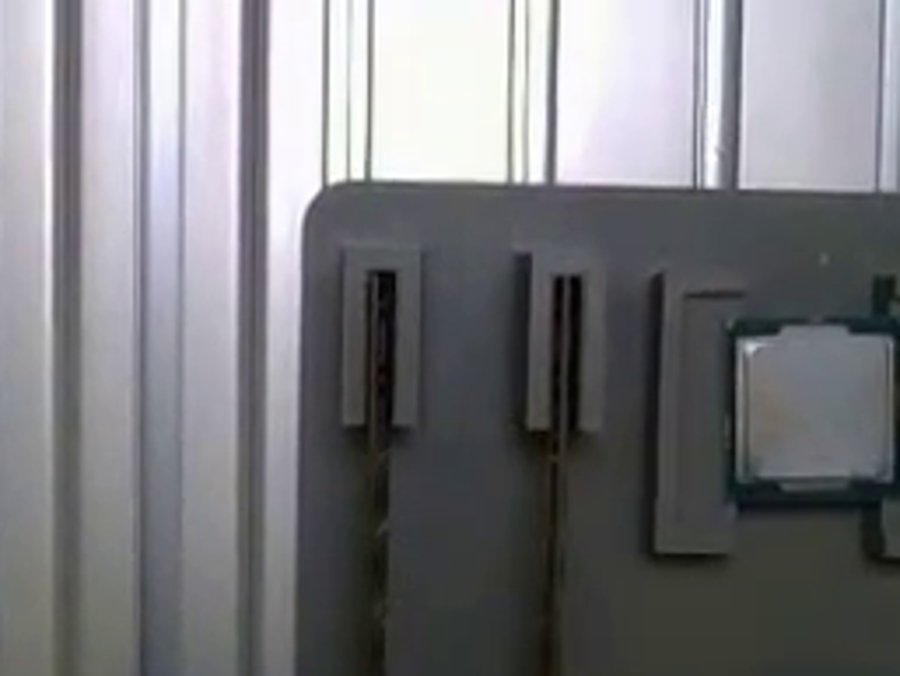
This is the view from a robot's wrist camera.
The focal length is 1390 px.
**Report the depth value at the small square silver processor chip. (Unit: cm)**
Approximately 27.7 cm

**Grasp planning: width of the small square silver processor chip in cm?**
Approximately 3.3 cm

